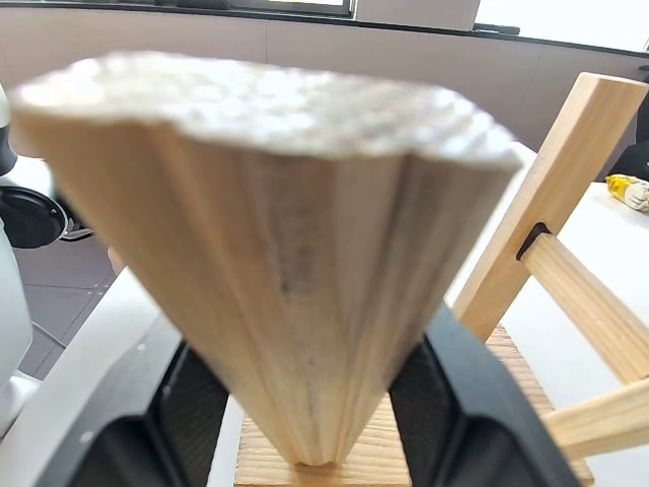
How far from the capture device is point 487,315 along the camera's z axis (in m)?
0.252

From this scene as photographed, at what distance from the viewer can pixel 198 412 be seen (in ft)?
0.225

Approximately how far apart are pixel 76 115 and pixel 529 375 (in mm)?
334

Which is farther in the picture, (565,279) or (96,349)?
(96,349)

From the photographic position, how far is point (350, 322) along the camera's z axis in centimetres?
5.9

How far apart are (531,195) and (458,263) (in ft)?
0.643

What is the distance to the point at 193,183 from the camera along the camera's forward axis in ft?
0.134

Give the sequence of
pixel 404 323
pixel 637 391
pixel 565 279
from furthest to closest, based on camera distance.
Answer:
1. pixel 565 279
2. pixel 637 391
3. pixel 404 323

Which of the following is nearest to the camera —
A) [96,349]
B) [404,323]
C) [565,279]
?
[404,323]

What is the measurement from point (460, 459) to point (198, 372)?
0.055 metres

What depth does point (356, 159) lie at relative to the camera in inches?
1.54

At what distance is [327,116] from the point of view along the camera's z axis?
44mm

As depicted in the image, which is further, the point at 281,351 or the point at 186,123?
the point at 281,351

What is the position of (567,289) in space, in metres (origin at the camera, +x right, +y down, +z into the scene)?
(0.152, 0.017, 0.185)

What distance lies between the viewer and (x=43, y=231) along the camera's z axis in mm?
275

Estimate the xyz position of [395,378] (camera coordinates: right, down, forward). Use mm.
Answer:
(20, 30, 77)

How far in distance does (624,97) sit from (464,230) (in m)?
0.220

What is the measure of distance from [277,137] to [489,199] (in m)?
0.031

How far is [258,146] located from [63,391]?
30.5 cm

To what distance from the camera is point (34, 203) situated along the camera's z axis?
259 mm

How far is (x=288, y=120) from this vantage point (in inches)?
1.69

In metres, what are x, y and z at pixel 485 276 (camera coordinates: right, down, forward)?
(0.130, 0.012, 0.234)

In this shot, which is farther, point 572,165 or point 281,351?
point 572,165
